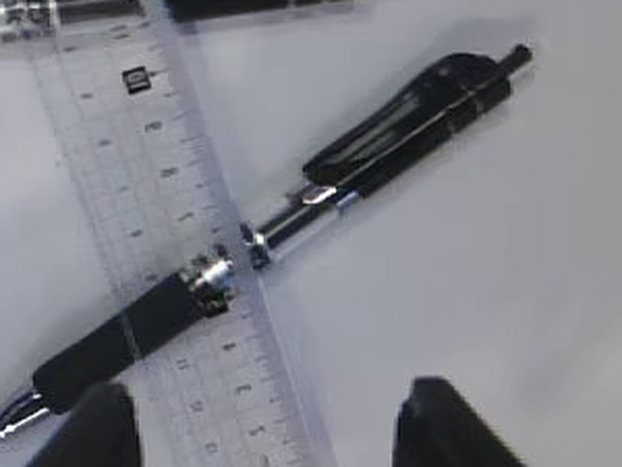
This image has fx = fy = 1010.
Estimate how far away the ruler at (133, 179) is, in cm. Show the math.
Physical span ≈ 3.0 cm
Opposite edges: (79, 198), (213, 153)
Apparent span = √((213 - 79)² + (198 - 153)²) = 141 px
Distance = focal length × physical span / apparent span = 1010 × 3.0 / 141 = 21.5 cm
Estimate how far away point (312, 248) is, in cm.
23.2
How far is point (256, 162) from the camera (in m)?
0.227
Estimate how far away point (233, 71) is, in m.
0.224
